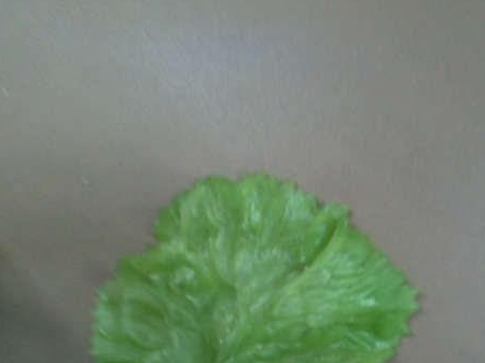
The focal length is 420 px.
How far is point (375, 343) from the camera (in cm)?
15.4
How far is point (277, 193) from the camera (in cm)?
16.7
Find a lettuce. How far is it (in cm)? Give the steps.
Location: (244, 334)
Opposite edges: (91, 345), (407, 326)
Size in the image = √((407 - 91)² + (345 - 326)²) = 317 px
Real size ≈ 11.7 cm
Distance from the camera = focal length · real size / size in the image = 420 · 11.7 / 317 = 15.5 cm
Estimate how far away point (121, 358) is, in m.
0.157
